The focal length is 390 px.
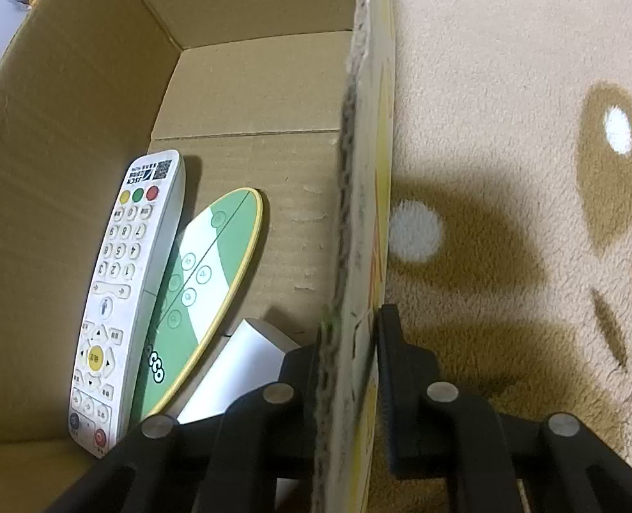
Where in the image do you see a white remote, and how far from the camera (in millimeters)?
(126, 297), 161 millimeters

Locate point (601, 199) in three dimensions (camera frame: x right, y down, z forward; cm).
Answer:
(13.1, -2.3, 14.6)

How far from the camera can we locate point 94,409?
148mm

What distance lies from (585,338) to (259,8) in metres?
0.232

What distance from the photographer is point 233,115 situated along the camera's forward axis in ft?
0.656

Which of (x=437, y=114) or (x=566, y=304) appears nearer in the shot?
(x=566, y=304)

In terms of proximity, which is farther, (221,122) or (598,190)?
(221,122)

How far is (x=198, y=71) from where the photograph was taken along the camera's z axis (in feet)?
0.711

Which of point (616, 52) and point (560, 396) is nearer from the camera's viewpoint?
point (560, 396)

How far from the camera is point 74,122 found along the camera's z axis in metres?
0.154

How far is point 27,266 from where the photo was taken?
137 mm

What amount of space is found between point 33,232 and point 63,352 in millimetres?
57

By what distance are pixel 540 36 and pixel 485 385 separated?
0.645ft

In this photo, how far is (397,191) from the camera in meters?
0.171

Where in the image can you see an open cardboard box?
[360, 150]

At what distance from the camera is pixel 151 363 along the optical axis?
0.165 meters

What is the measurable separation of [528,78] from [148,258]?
8.27 inches

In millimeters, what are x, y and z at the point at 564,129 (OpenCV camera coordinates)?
(122, -61, 159)

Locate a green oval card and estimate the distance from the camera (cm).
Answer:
(206,284), 17.2 cm

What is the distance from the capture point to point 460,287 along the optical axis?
0.154 m
